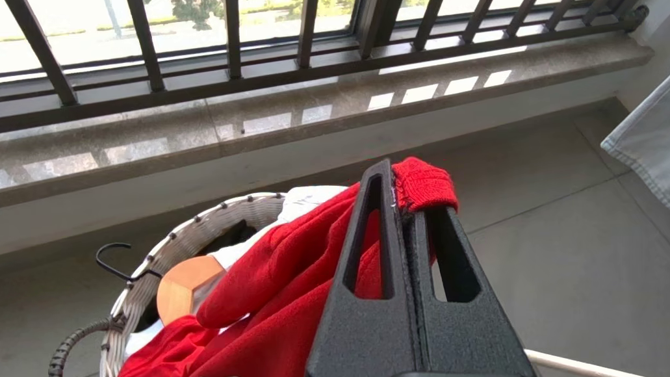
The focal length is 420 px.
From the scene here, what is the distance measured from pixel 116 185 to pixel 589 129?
53.74 inches

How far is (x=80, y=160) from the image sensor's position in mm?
702

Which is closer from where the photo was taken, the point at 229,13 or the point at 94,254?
the point at 229,13

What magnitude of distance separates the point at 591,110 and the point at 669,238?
469 millimetres

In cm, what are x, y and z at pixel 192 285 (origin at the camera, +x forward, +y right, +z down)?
(56.5, -18.5, 12.7)

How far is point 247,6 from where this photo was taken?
0.734m

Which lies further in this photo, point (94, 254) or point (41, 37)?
point (94, 254)

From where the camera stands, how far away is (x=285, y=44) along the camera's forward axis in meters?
0.832

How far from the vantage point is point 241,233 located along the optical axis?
0.672 metres

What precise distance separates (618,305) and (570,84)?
60.0cm

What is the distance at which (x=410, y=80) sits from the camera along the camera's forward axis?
0.927 meters

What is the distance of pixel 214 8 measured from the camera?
70.5cm

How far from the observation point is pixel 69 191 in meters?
0.706

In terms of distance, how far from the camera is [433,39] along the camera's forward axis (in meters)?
0.914

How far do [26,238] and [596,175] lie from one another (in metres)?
1.430

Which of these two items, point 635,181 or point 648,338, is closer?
point 648,338

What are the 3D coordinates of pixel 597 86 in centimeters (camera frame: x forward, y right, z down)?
(120.6, 78.1, -30.4)

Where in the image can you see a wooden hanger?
(187, 283)
